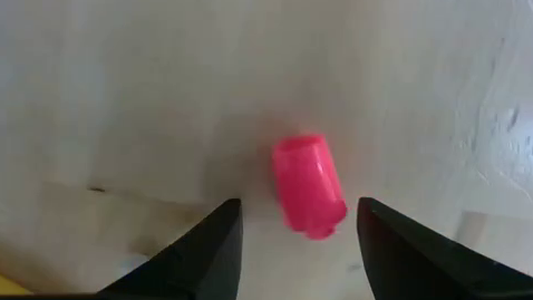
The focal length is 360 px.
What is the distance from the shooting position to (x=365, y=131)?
0.111 meters

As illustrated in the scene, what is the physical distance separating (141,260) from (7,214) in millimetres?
38

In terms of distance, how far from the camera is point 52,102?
0.094 m

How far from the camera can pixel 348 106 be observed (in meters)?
0.108

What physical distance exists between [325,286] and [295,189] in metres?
0.042

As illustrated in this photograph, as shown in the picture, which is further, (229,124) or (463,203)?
(463,203)

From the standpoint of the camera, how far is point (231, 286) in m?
0.087

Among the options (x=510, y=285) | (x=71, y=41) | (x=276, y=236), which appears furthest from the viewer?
(x=276, y=236)

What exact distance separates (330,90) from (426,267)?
2.19 inches

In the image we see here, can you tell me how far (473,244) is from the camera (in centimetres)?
13.0

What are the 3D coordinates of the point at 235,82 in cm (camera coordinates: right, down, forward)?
(-0.8, -1.9, 10.1)

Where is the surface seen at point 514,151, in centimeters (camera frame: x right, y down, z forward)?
(8.6, 0.1, 12.3)

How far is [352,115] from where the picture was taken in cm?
10.9

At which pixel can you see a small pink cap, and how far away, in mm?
[309,185], 102 mm

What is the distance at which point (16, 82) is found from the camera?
0.091 metres

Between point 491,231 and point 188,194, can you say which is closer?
point 188,194

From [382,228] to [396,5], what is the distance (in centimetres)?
6.3

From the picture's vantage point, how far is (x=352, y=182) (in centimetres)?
11.4
